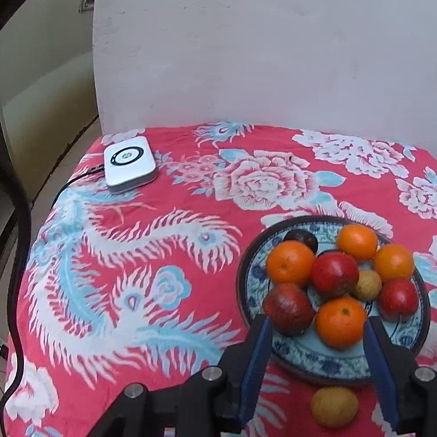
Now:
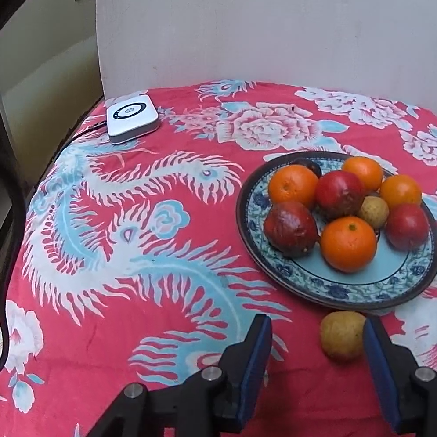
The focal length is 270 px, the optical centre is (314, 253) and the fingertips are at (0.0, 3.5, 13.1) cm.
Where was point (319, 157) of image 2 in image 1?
[316, 221]
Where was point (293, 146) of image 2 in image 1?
[290, 204]
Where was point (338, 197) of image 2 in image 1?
[333, 283]
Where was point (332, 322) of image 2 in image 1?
[325, 395]
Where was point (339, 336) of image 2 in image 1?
[331, 407]
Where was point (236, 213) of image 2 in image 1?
[236, 287]
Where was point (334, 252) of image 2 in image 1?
[328, 333]
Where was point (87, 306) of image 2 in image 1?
[98, 371]
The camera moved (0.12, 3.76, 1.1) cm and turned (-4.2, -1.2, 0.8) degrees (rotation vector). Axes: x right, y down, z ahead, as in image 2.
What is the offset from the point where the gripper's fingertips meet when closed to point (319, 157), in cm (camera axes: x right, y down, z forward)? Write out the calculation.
Match in image 1: (316, 221)
Lens distortion: too large to triangulate
Estimated depth ≈ 22.1 cm
Right of the camera ≈ 0.4 cm
Down from the camera ≈ -8.2 cm
From the fingertips = (right, down, depth) - fingertips = (0.4, -8.2, 22.1) - (0.0, 3.5, 13.1) = (0.4, -11.7, 9.0) cm
Between the fingers? no
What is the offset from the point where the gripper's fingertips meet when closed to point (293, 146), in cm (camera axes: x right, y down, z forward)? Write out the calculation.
Match in image 1: (290, 204)
Lens distortion: too large to triangulate
Estimated depth ≈ 24.7 cm
Right of the camera ≈ -2.1 cm
Down from the camera ≈ -10.4 cm
From the fingertips = (right, down, depth) - fingertips = (-2.1, -10.4, 24.7) - (0.0, 3.5, 13.1) = (-2.1, -13.9, 11.6) cm
Between the fingers? no
